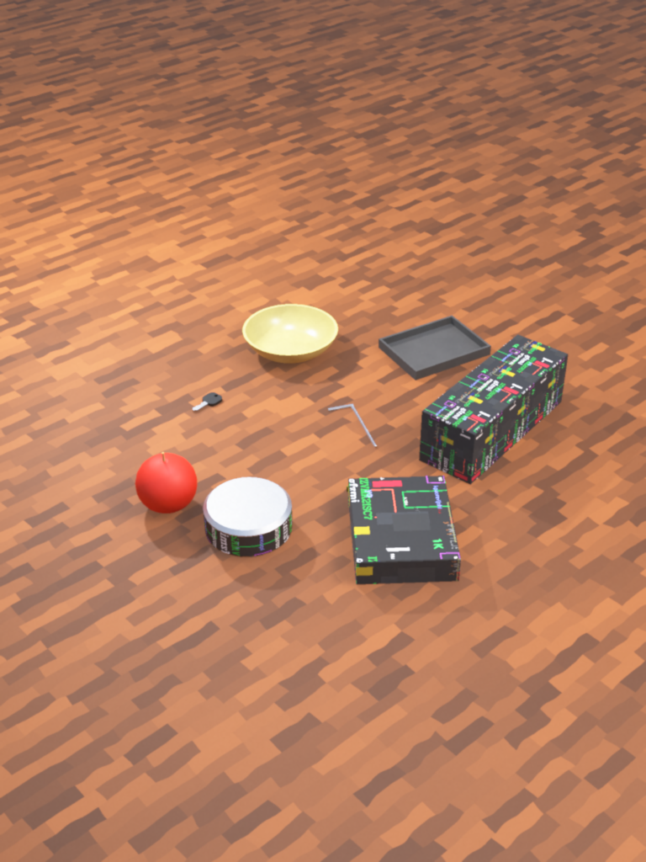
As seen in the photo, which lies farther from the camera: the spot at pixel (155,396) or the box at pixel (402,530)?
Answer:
The spot at pixel (155,396).
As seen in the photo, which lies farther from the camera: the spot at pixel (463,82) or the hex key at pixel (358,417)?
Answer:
The spot at pixel (463,82).
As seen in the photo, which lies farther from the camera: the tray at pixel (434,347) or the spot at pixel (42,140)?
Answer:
The spot at pixel (42,140).
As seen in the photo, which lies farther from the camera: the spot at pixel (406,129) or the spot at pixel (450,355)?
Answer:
The spot at pixel (406,129).
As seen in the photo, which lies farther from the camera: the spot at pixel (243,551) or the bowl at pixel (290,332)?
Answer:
The bowl at pixel (290,332).
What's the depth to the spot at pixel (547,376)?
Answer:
~1.24 m.
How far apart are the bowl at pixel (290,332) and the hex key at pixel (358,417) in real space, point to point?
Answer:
~0.19 m.
